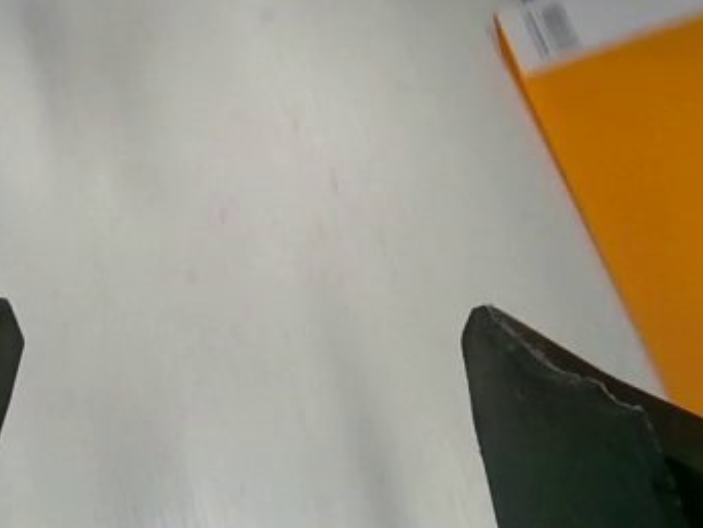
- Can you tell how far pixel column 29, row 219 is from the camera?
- 14.7in
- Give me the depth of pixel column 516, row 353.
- 4.9in
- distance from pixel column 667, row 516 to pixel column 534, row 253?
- 11.0in
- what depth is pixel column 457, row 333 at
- 13.5in
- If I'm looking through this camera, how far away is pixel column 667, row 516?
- 3.1in
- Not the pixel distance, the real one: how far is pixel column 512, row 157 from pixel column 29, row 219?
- 9.1in
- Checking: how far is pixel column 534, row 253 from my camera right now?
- 13.9in
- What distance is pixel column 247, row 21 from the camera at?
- 15.9in
